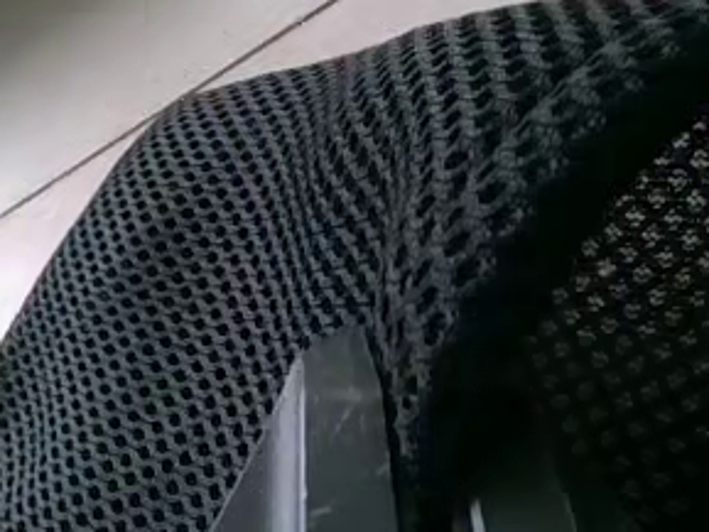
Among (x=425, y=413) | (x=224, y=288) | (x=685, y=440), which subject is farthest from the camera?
(x=224, y=288)

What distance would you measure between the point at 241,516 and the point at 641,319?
0.057m

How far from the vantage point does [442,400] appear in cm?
6.9

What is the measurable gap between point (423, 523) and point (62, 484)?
0.098 meters

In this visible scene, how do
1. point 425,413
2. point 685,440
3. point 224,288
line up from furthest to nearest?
point 224,288, point 685,440, point 425,413

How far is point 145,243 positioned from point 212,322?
0.021 meters

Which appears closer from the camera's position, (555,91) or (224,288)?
(555,91)

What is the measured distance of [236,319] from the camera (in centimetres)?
13.8

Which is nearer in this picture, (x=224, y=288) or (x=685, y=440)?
(x=685, y=440)

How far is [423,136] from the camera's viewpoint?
0.089 meters

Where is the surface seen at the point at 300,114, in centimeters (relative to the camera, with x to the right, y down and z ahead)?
(-0.8, -2.3, 14.5)

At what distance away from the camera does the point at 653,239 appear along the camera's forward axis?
0.108 metres

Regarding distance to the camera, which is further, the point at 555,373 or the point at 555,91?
the point at 555,373

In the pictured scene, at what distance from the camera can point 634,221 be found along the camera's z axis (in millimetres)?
108

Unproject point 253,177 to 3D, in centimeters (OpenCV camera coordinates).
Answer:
(-1.5, -1.3, 14.6)

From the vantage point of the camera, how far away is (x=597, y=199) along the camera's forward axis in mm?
72

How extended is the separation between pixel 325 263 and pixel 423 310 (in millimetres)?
46

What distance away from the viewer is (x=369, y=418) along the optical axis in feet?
0.237

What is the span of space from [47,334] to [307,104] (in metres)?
0.060

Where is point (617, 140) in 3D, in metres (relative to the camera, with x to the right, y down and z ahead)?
(0.019, -0.009, 0.072)

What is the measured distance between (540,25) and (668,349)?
39 millimetres

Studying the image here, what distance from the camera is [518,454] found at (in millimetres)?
70

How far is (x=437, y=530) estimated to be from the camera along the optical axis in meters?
0.068
